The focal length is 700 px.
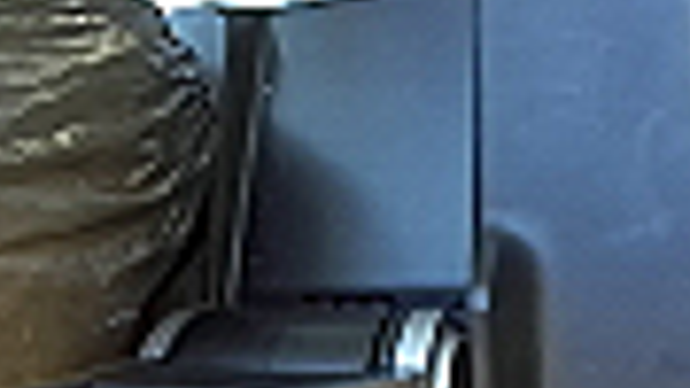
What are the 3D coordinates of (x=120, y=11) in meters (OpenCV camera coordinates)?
(-0.120, -0.097, 0.379)

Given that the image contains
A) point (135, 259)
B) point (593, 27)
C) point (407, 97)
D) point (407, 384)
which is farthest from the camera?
point (407, 97)

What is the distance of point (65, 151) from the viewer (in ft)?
1.12

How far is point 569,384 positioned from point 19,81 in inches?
12.74

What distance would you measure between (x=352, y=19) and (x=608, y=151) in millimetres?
231

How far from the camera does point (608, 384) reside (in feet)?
1.24

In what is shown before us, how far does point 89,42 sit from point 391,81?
231 mm

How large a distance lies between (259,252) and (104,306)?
17.2cm

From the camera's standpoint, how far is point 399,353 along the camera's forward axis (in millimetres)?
339

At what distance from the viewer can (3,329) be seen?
32.5 cm

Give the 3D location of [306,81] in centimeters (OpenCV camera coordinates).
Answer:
(-3.0, -8.7, 55.1)

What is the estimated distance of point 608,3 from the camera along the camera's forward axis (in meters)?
0.43

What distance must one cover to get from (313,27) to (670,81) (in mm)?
270

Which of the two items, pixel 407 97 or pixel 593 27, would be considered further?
pixel 407 97

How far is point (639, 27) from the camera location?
16.57 inches

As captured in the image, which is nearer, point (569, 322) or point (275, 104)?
point (569, 322)

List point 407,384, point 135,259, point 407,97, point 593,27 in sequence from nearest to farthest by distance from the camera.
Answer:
point 407,384 < point 135,259 < point 593,27 < point 407,97

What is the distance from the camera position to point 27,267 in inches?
12.95

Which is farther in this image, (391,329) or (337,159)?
(337,159)

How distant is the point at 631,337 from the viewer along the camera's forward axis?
380mm

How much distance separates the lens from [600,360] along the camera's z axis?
382 mm

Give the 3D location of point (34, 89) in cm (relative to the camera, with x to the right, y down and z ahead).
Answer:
(-14.8, -5.0, 33.6)

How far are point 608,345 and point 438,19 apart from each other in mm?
263
